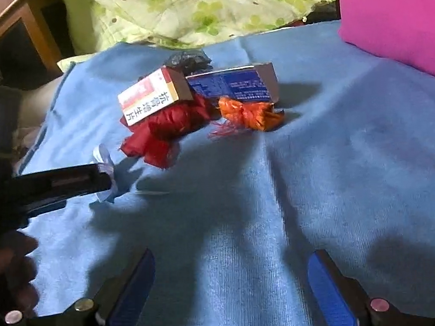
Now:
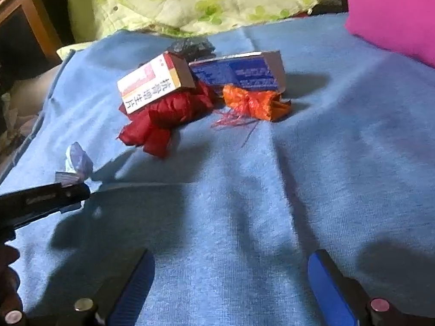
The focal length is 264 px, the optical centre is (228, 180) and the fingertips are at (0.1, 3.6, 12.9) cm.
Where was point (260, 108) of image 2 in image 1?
[253, 119]
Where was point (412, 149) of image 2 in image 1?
[400, 152]
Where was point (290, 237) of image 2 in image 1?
[282, 240]
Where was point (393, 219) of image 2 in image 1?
[382, 220]
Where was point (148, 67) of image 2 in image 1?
[147, 81]
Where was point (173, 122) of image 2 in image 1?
[172, 134]
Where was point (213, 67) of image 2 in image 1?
[209, 79]
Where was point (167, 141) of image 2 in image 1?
[167, 152]
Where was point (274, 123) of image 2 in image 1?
[267, 132]
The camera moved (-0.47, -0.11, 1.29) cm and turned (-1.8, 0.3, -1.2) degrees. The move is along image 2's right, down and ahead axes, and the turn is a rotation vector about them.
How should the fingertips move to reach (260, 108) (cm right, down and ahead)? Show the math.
Same point in image 1: (253, 119)
Lens distortion: small
With the camera's turn undone = (253, 119) rotated by (1.8, -0.3, 1.2) degrees = (253, 111)
Disparity in x = 253 - 260 = -7 px, too small to triangulate
Depth ~ 24.4 cm
Right of the camera ~ 3.0 cm
Down from the camera ~ -6.9 cm
Offset = (right, down, depth) - fingertips = (3.0, -6.9, 24.4) - (0.1, 3.6, 12.9) = (2.9, -10.5, 11.5) cm
Between the fingers? no
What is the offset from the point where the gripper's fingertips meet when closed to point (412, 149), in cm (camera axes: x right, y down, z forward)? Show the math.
Same point in image 1: (400, 152)
Lens distortion: too large to triangulate
Depth ~ 19.0 cm
Right of the camera ~ 16.2 cm
Down from the camera ~ -2.8 cm
Offset = (right, down, depth) - fingertips = (16.2, -2.8, 19.0) - (0.1, 3.6, 12.9) = (16.1, -6.4, 6.1) cm
Between the fingers? no
